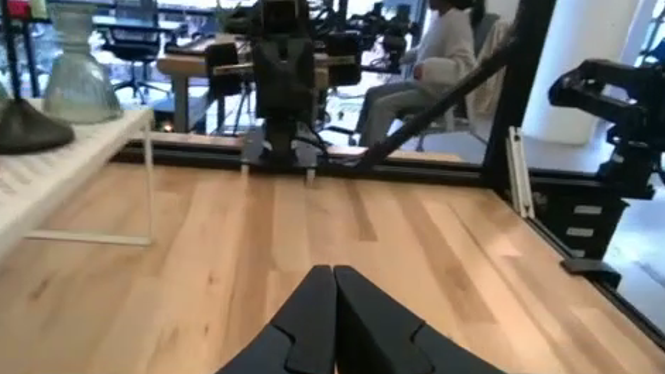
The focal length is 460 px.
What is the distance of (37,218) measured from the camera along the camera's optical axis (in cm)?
23.9

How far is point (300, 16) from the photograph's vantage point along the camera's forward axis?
0.562 m

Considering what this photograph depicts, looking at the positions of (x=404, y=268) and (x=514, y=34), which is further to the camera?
(x=514, y=34)

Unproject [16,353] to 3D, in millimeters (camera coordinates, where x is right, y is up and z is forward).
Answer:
(-250, -131, 332)

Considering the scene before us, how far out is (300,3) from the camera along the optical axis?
1.840 ft

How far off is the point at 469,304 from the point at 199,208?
0.362 meters

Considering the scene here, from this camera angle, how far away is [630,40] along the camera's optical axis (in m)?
4.345

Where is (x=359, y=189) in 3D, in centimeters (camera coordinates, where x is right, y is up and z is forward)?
(4.1, -0.5, 75.2)

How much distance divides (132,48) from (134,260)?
181.67 inches

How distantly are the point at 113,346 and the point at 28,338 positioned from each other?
0.235 ft

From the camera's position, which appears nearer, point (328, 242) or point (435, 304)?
point (435, 304)

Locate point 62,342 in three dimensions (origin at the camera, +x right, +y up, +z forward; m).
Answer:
(-0.222, -0.128, 0.350)

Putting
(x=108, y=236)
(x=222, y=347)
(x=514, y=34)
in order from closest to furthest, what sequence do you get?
1. (x=222, y=347)
2. (x=108, y=236)
3. (x=514, y=34)

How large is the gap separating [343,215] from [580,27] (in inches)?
178.25

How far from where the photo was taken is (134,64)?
14.823 feet

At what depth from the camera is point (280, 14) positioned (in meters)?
0.555

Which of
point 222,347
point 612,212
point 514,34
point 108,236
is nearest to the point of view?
point 222,347

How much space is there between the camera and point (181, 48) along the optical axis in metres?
2.158

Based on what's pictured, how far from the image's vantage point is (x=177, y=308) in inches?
16.16

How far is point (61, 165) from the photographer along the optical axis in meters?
0.292

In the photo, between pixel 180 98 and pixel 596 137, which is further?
pixel 596 137

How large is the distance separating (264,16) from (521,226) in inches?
18.06

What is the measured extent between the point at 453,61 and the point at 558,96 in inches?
54.61
